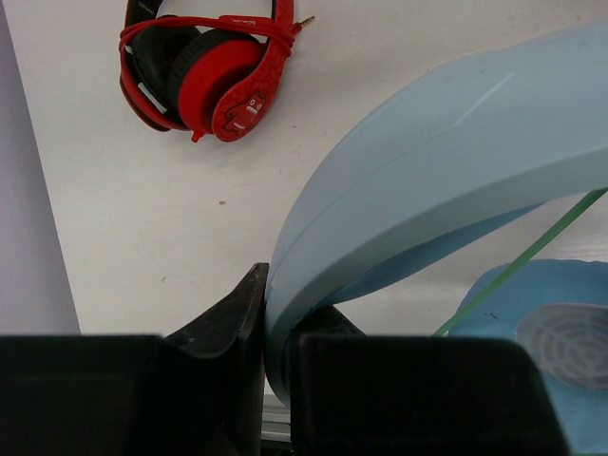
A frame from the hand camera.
### is pixel (477, 220) nearer to camera compared to pixel (217, 230)
A: Yes
B: No
A

### Along the viewing direction, how far away is pixel (173, 247)?
A: 41.1 centimeters
B: 24.4 centimeters
C: 14.5 centimeters
A

### Find the real distance, not the image one, between pixel (240, 330) and pixel (217, 230).
A: 15.1 centimeters
B: 31.7 centimeters
C: 7.2 centimeters
D: 3.4 centimeters
B

### How far is pixel (200, 185) from me, looking through this camera?
A: 38.5 centimeters
B: 23.9 centimeters
C: 14.9 centimeters
D: 9.2 centimeters
A

### Could you estimate how far pixel (594, 245) is from the camera?
A: 27.1 centimeters
B: 48.8 centimeters
A

### Measure the straight-line distance from pixel (173, 247) to pixel (477, 220).
A: 38.7 centimeters
B: 20.4 centimeters
A

